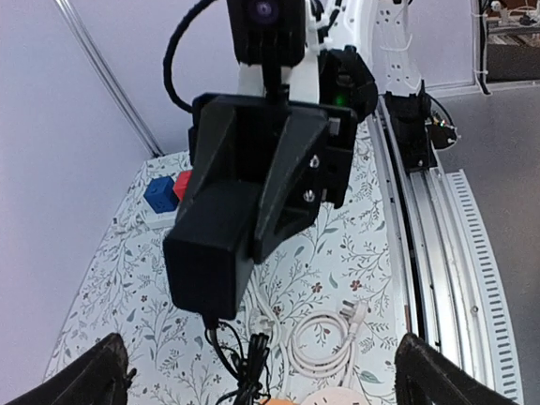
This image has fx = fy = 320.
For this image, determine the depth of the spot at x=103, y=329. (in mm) 575 mm
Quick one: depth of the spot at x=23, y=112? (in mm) 570 mm
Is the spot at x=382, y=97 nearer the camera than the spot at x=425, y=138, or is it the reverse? the spot at x=425, y=138
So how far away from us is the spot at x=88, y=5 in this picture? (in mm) 674 mm
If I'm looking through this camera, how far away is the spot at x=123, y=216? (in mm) 826 mm
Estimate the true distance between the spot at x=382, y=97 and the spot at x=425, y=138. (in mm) 246 mm
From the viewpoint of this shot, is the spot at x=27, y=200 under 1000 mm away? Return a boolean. true
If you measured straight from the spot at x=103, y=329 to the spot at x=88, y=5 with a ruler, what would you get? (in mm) 840 mm
